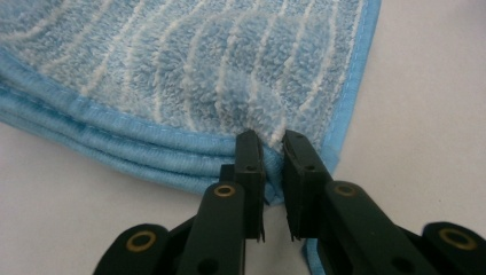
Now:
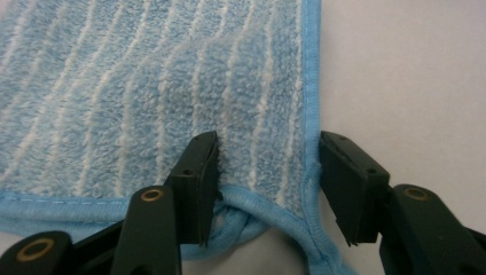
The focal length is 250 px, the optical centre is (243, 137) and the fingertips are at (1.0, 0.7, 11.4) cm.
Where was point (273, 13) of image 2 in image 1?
[335, 12]
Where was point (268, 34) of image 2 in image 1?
[332, 28]
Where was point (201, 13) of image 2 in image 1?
out of view
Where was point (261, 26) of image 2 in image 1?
[325, 18]
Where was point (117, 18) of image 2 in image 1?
out of view
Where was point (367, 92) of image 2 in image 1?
[399, 97]
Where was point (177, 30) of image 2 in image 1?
[241, 2]
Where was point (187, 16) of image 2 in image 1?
out of view
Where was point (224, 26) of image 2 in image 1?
[285, 10]
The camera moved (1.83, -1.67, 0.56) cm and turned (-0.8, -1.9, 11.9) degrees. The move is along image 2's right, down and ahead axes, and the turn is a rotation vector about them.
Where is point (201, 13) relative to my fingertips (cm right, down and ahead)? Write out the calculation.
Match in image 1: out of view, so can't triangulate
Depth by eye ~ 12.3 cm
Right of the camera = (x - centre x) * depth / focal length = (201 - 243) * 12.3 / 250 = -2.1 cm
Down from the camera = (y - centre y) * depth / focal length = (13 - 137) * 12.3 / 250 = -6.1 cm
Offset = (right, down, depth) - fingertips = (-2.1, -6.1, 12.3) - (1.0, 0.7, 11.4) = (-3.1, -6.8, 0.9) cm
Would the fingertips close on that exact spot? no
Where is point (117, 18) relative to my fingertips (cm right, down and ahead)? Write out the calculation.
Match in image 1: out of view, so can't triangulate
Depth by eye ~ 12.7 cm
Right of the camera = (x - centre x) * depth / focal length = (117 - 243) * 12.7 / 250 = -6.4 cm
Down from the camera = (y - centre y) * depth / focal length = (18 - 137) * 12.7 / 250 = -6.0 cm
Offset = (right, down, depth) - fingertips = (-6.4, -6.0, 12.7) - (1.0, 0.7, 11.4) = (-7.4, -6.7, 1.3) cm
Would the fingertips close on that exact spot? no
